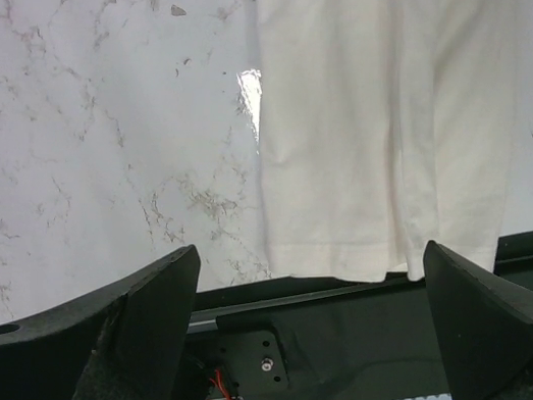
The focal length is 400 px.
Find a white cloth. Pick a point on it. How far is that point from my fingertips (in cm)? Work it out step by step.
Where the fingertips would meet: at (309, 254), depth ~ 14.9 cm
White cloth: at (387, 54), depth ~ 27.7 cm
Forward = object depth - fingertip depth = 27.7 - 14.9 = 12.8 cm
Right of the fingertips ~ 5.3 cm
Down from the fingertips ~ -12.3 cm
Straight-line distance = sqrt(forward**2 + right**2 + down**2) = sqrt(12.8**2 + 5.3**2 + (-12.3)**2) = 18.5 cm
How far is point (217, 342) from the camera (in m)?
0.36
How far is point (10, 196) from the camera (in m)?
0.33
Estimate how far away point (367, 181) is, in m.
0.31
